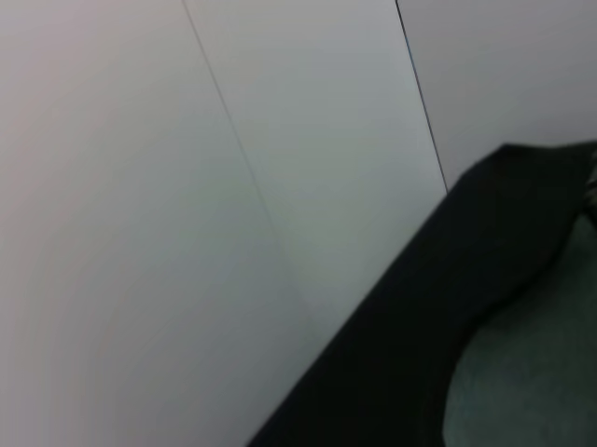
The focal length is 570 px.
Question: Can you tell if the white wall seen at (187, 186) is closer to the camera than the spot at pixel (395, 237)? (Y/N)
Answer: Y

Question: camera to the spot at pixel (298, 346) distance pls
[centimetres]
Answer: 59.0 centimetres

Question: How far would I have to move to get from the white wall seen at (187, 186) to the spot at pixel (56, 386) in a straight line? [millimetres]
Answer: 185 millimetres

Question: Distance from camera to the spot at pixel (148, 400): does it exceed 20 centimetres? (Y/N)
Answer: Y

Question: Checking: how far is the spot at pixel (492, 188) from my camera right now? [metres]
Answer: 0.758 metres

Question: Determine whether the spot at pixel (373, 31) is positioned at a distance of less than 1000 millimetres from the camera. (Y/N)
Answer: Y

